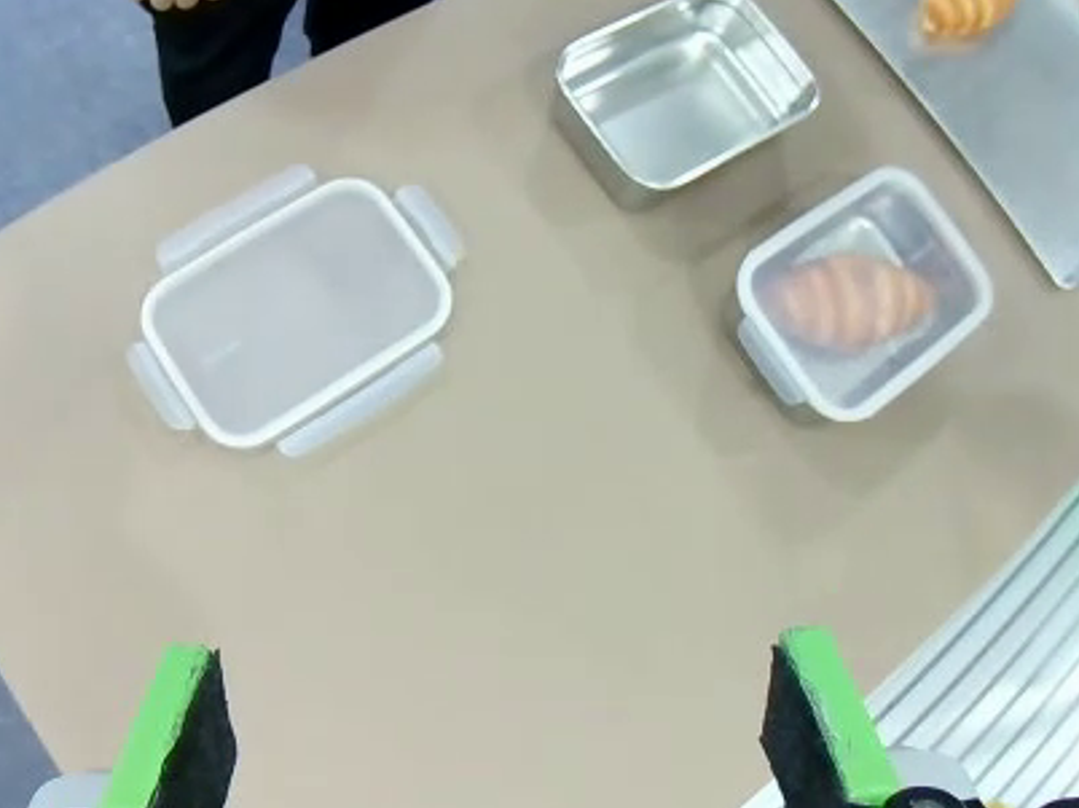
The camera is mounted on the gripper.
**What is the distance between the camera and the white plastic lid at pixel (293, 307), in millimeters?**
About 622 mm.

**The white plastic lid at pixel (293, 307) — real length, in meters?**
About 0.186 m.

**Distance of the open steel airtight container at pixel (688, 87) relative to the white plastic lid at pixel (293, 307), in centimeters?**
About 35.0 cm.

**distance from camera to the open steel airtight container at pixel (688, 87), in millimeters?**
About 724 mm.

